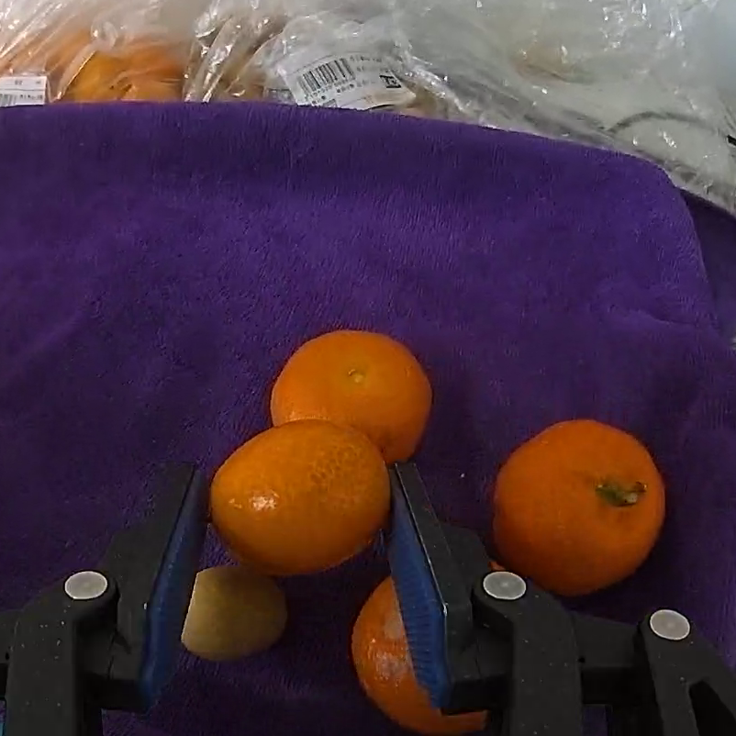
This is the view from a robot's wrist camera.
- If the image is read out row by row starting from the top, is the yellow-green fruit at (233, 613) reached after the mandarin at (299, 496)?
- yes
- To tow the yellow-green fruit at (233, 613) further from the centre of the photo, which side of it should the rope be tied to, right or left?
- left
- If pixels are streamed from the bottom row upward, does the yellow-green fruit at (233, 613) arrive before the mandarin at (299, 496)?
- yes
- Which way, right or left, is the wrong direction to pan the camera to centre the yellow-green fruit at (233, 613)?
- right
